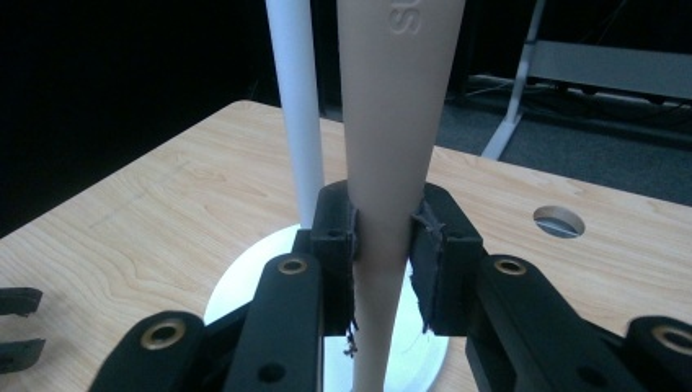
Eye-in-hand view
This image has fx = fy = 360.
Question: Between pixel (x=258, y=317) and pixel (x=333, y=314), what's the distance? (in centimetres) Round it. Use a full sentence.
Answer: Between pixel (x=258, y=317) and pixel (x=333, y=314), the distance is 3 cm.

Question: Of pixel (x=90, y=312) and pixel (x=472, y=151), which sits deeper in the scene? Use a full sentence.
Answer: Of pixel (x=90, y=312) and pixel (x=472, y=151), the more remote from the camera is pixel (x=472, y=151).

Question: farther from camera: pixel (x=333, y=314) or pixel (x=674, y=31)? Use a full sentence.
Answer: Measured from the camera, the farther of pixel (x=333, y=314) and pixel (x=674, y=31) is pixel (x=674, y=31).

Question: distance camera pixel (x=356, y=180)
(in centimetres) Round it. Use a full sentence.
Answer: The image puts pixel (x=356, y=180) at a depth of 8 cm.

